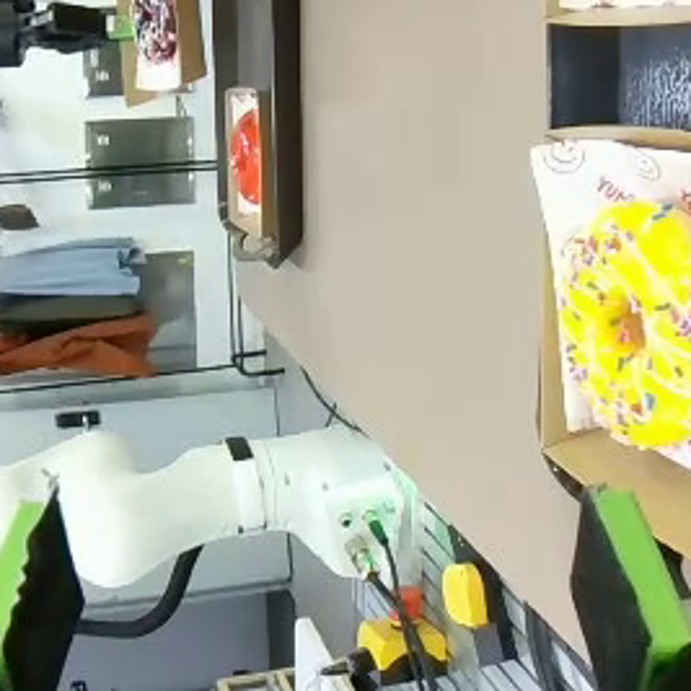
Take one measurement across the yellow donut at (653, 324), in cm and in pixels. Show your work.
Real span ~ 8.8 cm
Edges: (627, 202), (675, 441)
Apparent span = sqrt((675 - 627)**2 + (441 - 202)**2) = 244 px
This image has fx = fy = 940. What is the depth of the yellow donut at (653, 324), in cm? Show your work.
Depth = focal length * real span / apparent span = 940 * 8.8 / 244 = 33.9 cm
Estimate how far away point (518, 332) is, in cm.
49.3
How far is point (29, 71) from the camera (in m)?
4.22
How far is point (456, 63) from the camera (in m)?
0.54
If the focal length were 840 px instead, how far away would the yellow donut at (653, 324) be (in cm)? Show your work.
Depth = focal length * real span / apparent span = 840 * 8.8 / 244 = 30.3 cm
